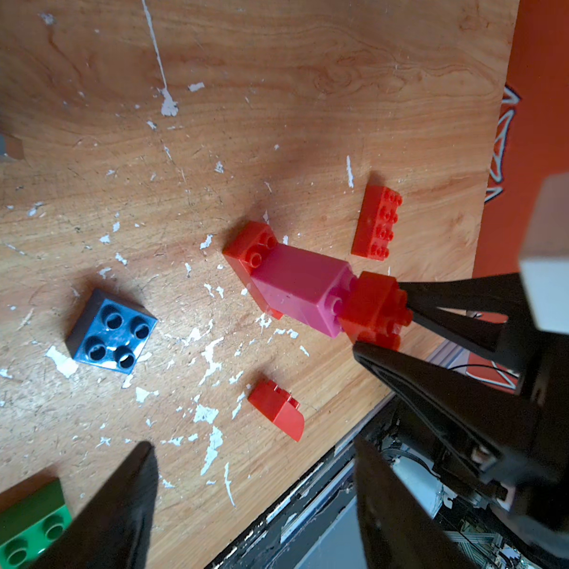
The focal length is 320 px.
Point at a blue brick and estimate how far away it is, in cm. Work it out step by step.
Position in the image: (114, 326)
Opposite edges: (78, 318), (142, 350)
Size in the image = sqrt((142 - 78)^2 + (350 - 318)^2) = 72 px
Physical size: about 3.5 cm
Depth = focal length * physical size / size in the image = 320 * 3.5 / 72 = 15.6 cm
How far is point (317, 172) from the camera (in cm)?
26.0
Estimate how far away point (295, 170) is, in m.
0.244
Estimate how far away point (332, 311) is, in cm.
17.9
